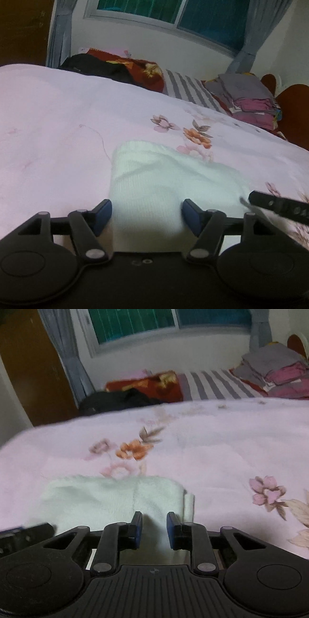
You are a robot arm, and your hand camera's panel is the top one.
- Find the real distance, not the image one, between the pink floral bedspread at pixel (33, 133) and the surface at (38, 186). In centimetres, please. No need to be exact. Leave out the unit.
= 9
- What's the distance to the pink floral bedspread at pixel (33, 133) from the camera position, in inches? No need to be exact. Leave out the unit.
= 8
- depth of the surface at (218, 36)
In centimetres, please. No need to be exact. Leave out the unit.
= 148
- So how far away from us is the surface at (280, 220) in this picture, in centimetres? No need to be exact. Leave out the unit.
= 23
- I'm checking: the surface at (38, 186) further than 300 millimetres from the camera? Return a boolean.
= False
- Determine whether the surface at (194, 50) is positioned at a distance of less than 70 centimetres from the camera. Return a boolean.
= False
